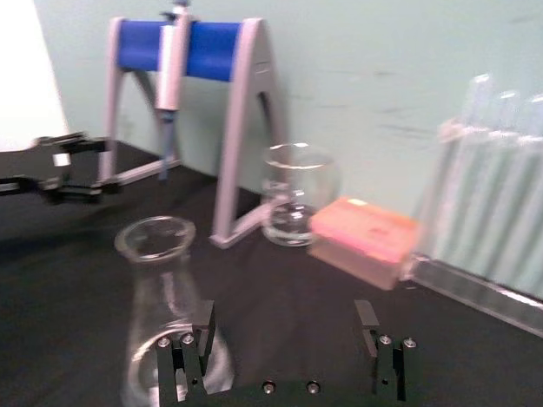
<question>which one closer to camera, the spot at pixel (240,132) or the spot at pixel (238,360)?</question>
<answer>The spot at pixel (238,360).</answer>
<question>Checking: how far is the spot at pixel (77,193) from my camera right now?</question>
<answer>0.360 metres.</answer>
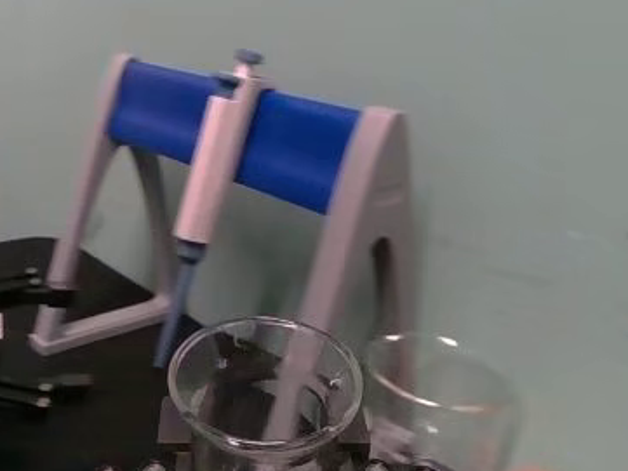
<question>which one closer to camera, the spot at pixel (378,63) or the spot at pixel (343,299)?</question>
<answer>The spot at pixel (343,299).</answer>
<question>Checking: how far is the spot at pixel (434,167) from my camera right now?</question>
<answer>0.498 metres.</answer>
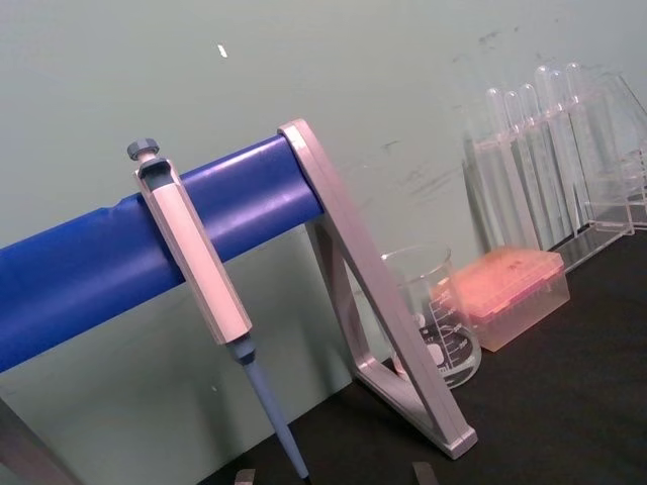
<question>which one closer to camera, the spot at pixel (166,144) or the spot at pixel (407,105)?</question>
<answer>The spot at pixel (166,144).</answer>
<question>Checking: how far is the spot at pixel (124,67) from my camera right now?</question>
<answer>0.358 metres.</answer>
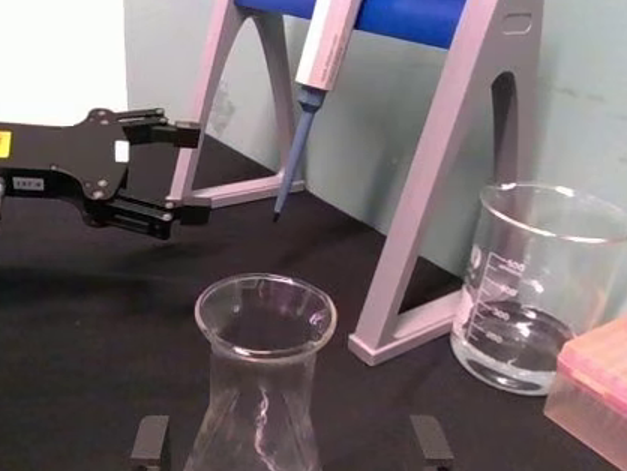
<question>which one closer to camera, the spot at pixel (242,440) or the spot at pixel (446,249)?</question>
<answer>The spot at pixel (242,440).</answer>
<question>Checking: how far is the spot at pixel (539,14) from my camera right now?</question>
<answer>0.364 metres.</answer>
